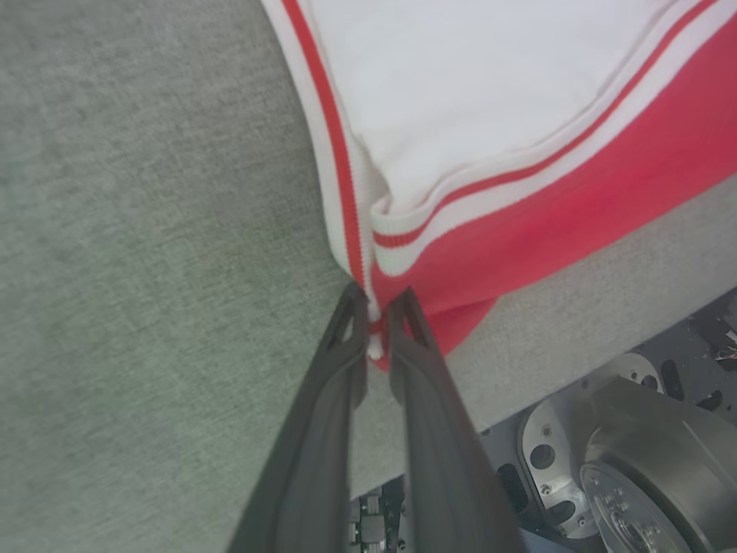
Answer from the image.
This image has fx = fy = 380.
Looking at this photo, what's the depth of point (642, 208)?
Roughly 12.5 centimeters from the viewpoint.

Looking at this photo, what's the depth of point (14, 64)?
Roughly 8.7 centimeters from the viewpoint.

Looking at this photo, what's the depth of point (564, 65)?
Roughly 10.5 centimeters from the viewpoint.

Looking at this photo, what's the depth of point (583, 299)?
Roughly 12.8 centimeters from the viewpoint.

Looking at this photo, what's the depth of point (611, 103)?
Roughly 10.9 centimeters from the viewpoint.

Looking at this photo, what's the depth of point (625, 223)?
Roughly 12.6 centimeters from the viewpoint.

